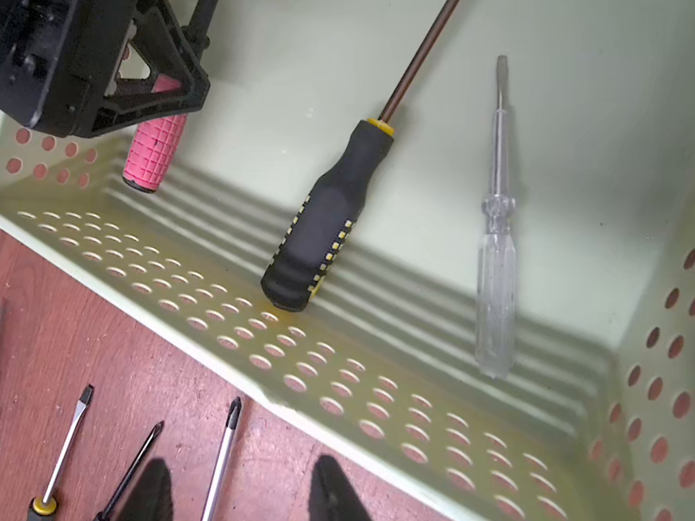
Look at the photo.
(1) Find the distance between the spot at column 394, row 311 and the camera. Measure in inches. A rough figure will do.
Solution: 9 inches
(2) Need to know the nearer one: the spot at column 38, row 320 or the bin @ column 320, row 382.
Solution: the bin @ column 320, row 382
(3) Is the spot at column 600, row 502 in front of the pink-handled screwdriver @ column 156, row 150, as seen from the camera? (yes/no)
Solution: yes
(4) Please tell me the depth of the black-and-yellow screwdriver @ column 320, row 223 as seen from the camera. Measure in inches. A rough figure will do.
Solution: 8 inches
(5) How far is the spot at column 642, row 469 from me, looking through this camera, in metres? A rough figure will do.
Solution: 0.18 metres
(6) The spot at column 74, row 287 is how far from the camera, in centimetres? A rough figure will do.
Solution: 27 centimetres
